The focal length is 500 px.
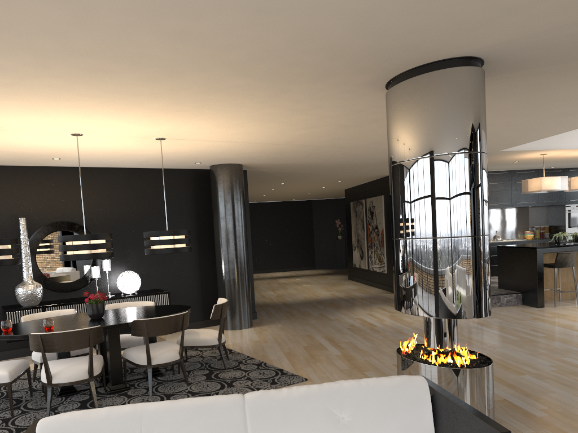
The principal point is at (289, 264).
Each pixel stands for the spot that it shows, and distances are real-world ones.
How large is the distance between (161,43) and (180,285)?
5836mm

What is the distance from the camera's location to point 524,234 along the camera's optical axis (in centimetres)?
1277

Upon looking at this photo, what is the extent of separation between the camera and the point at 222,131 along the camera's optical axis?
18.1ft

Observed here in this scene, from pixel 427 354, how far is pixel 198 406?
216cm

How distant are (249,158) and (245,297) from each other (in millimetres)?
2272

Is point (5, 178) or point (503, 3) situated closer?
point (503, 3)

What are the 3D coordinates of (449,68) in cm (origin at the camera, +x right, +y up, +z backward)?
(112, 137, -348)

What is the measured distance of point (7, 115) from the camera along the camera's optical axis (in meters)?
4.35

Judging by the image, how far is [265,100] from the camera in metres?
4.32

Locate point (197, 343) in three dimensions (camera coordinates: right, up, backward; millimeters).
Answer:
(-1051, -910, -5744)

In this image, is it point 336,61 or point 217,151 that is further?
point 217,151

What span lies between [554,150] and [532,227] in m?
4.45

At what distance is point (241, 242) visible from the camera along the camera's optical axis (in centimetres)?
823

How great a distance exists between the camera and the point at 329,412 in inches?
97.9

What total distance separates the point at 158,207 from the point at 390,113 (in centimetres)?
516

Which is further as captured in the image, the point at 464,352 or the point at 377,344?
the point at 377,344

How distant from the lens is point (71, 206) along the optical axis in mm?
7467

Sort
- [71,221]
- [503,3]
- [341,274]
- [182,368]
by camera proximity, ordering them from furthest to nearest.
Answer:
[341,274], [71,221], [182,368], [503,3]

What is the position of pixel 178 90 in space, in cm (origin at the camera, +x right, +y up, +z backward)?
(-86, 135, -388)

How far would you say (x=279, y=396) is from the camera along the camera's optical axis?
2.48 metres

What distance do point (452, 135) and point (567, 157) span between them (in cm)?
778

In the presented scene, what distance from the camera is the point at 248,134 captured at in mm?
5772

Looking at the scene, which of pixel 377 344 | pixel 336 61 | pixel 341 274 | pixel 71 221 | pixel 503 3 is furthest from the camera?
pixel 341 274
